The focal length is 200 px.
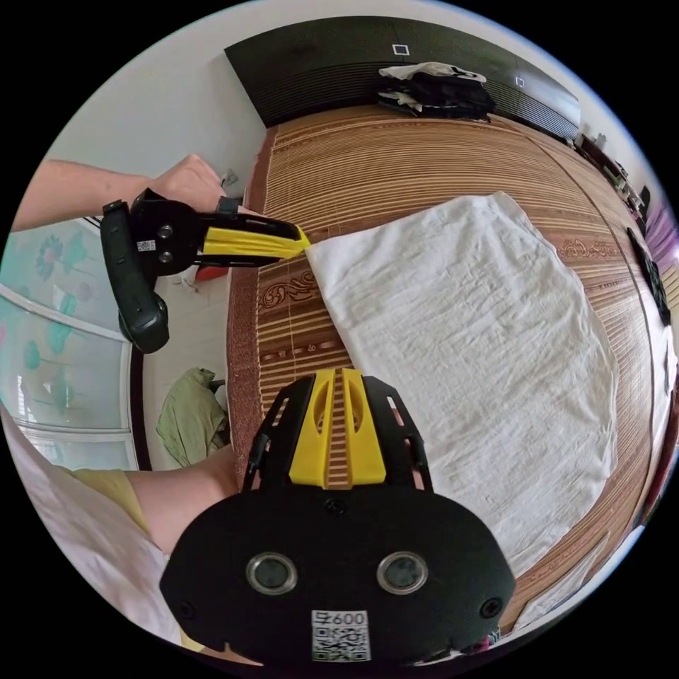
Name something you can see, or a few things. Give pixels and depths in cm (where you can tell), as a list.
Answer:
- garment (466, 339): 21.0 cm
- bamboo mat (426, 162)
- green cloth (192, 416): 51.2 cm

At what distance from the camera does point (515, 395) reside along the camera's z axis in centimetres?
18.3

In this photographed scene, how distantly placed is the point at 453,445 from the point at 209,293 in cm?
136.7

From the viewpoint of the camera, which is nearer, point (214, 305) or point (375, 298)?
point (375, 298)

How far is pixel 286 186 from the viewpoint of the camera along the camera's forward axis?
337mm

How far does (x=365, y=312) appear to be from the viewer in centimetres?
24.2

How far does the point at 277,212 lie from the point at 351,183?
15.3 centimetres

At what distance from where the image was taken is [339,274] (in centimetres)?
25.7

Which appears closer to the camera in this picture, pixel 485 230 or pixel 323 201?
pixel 485 230

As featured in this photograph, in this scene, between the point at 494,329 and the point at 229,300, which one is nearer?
the point at 494,329

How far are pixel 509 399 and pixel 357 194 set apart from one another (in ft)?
1.30

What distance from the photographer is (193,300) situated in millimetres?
1080

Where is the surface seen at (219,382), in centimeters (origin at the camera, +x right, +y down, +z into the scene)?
(-51.9, 14.5, 75.4)

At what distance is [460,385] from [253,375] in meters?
0.27

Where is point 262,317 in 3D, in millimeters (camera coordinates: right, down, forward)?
(-114, -46, 277)

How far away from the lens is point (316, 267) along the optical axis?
0.26m

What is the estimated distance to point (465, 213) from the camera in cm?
23.3

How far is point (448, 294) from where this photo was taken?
0.731 ft
